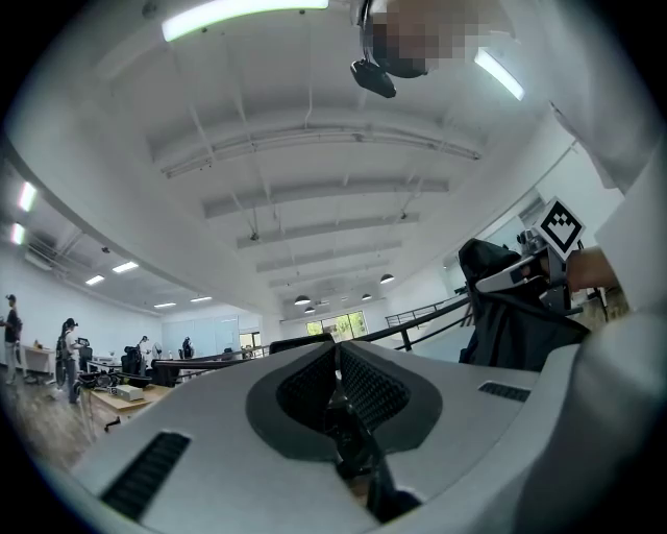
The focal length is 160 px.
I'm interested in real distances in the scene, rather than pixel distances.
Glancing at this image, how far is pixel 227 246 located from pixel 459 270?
7.50 meters

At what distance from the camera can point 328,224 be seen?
4.19 metres

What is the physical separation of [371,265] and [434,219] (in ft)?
10.16

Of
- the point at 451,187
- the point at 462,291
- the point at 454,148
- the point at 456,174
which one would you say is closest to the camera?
the point at 454,148

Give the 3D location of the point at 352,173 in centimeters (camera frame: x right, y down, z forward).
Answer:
(33.2, -175.3, 269.2)

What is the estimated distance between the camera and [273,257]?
4818mm

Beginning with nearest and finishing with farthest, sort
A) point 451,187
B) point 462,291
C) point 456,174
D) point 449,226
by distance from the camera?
point 456,174 → point 451,187 → point 449,226 → point 462,291

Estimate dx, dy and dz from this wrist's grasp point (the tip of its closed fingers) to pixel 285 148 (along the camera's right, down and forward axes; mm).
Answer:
(-682, -1654, 1673)

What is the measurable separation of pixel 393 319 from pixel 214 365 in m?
6.59

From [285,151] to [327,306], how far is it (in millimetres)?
6265

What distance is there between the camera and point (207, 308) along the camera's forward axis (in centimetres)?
534.0

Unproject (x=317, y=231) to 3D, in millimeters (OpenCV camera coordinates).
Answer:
(-471, -966, 4129)

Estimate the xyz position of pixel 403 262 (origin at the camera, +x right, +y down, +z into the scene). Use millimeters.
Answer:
(2804, -197, 6125)

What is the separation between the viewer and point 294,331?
6.97 metres

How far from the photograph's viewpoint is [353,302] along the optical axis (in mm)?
7288

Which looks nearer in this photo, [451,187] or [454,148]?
[454,148]

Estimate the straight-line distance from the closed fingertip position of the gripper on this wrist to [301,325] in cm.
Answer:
768.2

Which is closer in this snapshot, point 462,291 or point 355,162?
point 355,162

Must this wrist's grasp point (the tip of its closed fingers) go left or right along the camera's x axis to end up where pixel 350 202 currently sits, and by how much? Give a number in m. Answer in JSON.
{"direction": "right", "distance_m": 0.358}

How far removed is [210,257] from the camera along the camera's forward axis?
2.88 m

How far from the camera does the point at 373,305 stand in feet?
23.29

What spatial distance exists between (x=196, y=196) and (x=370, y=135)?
10.000 feet

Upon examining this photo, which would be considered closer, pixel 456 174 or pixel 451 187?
pixel 456 174

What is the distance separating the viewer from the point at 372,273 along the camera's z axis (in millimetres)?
7237

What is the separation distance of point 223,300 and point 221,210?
2164mm

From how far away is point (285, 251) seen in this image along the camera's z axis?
479.8 cm

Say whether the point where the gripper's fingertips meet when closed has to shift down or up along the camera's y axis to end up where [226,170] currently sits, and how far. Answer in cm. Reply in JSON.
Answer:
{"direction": "up", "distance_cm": 155.4}
